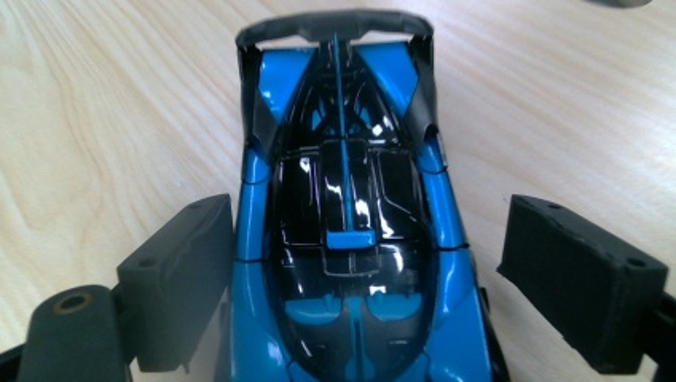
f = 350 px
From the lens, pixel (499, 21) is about 0.170 meters away.
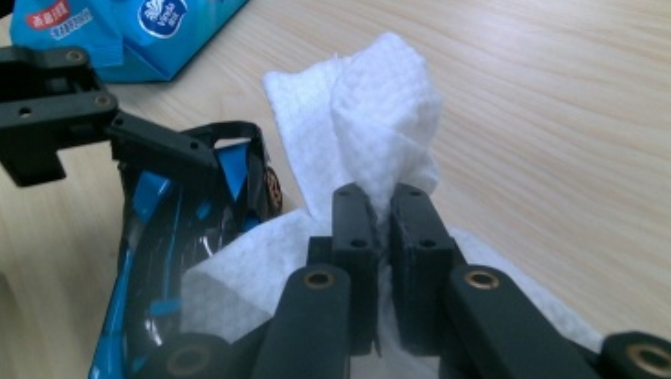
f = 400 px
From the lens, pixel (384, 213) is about 0.085 meters away.
